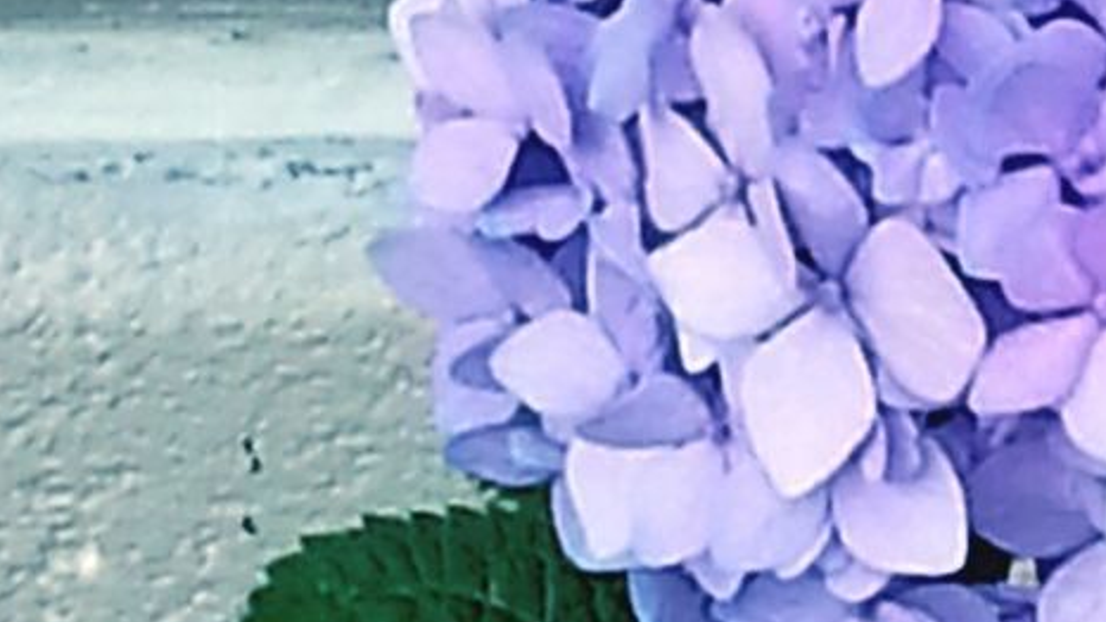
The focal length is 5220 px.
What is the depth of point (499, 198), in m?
0.53
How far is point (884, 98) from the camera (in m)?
0.50
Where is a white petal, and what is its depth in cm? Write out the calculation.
Position in the image: (805, 402)
Endpoints: (793, 499), (820, 309)
Span in the image = sqrt((820 - 793)^2 + (499 - 309)^2) = 192 px
Physical span ≈ 1.8 cm
Depth = focal length * physical span / span in the image = 5220 * 1.8 / 192 = 48.9 cm
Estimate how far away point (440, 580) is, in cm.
61.8
